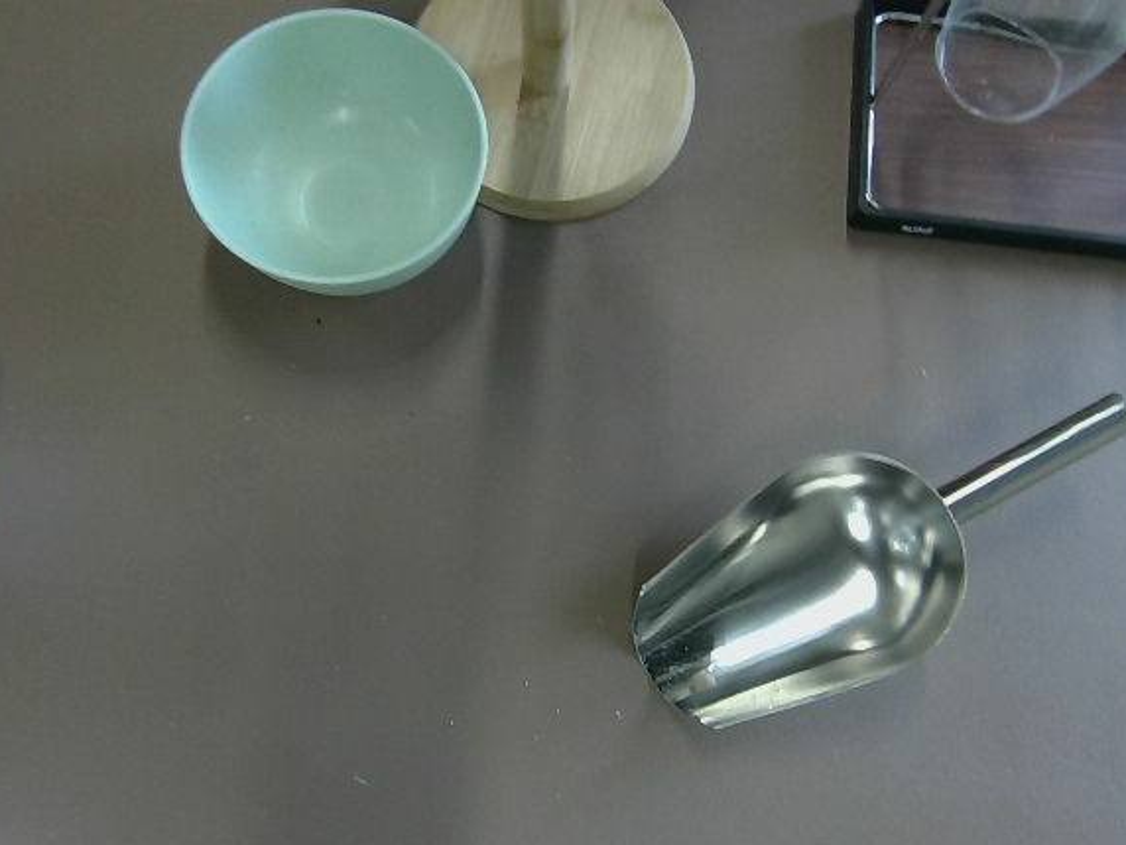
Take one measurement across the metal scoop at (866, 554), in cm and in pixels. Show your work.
Actual size ≈ 20.4 cm
Endpoints: (666, 695), (1043, 431)
Apparent size = √((1043 - 666)² + (695 - 431)²) = 460 px
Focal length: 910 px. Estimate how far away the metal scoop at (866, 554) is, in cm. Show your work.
Distance = focal length × actual size / apparent size = 910 × 20.4 / 460 = 40.4 cm
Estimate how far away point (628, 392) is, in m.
0.447
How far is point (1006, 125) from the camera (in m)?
0.484
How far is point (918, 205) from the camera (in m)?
0.470
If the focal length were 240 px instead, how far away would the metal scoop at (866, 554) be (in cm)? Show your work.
Distance = focal length × actual size / apparent size = 240 × 20.4 / 460 = 10.6 cm
